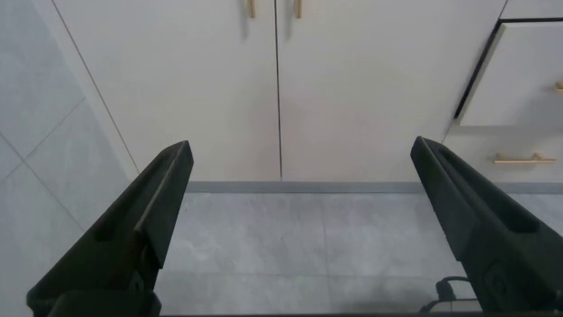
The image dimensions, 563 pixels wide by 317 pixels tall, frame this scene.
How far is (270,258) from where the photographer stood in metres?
0.825

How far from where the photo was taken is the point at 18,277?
50.9 centimetres

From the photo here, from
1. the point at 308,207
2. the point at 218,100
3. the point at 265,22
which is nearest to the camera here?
the point at 265,22

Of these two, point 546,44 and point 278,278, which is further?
point 278,278

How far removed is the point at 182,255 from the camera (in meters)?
0.832

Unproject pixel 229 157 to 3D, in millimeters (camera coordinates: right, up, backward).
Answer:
(-144, 3, -808)

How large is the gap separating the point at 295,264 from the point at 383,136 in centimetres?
41.7

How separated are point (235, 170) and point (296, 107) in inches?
10.70

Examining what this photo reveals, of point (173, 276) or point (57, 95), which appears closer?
point (57, 95)

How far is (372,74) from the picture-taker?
632 mm

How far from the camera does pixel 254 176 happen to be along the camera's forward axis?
0.865 metres

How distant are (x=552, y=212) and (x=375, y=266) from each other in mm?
611

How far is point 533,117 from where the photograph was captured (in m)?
0.715

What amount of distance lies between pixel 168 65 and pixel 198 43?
0.276ft

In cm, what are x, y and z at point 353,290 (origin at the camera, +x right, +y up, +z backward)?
(18.4, -34.0, -75.7)

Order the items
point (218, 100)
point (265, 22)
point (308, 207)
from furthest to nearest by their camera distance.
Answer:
1. point (308, 207)
2. point (218, 100)
3. point (265, 22)

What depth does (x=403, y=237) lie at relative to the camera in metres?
0.860

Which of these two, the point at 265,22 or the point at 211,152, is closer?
the point at 265,22

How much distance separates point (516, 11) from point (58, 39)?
34.48 inches

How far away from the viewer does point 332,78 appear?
2.098 ft

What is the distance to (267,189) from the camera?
0.989m

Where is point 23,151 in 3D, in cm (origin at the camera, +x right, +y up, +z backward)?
(-46.0, 1.2, -51.8)

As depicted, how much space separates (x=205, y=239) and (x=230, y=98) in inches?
17.20
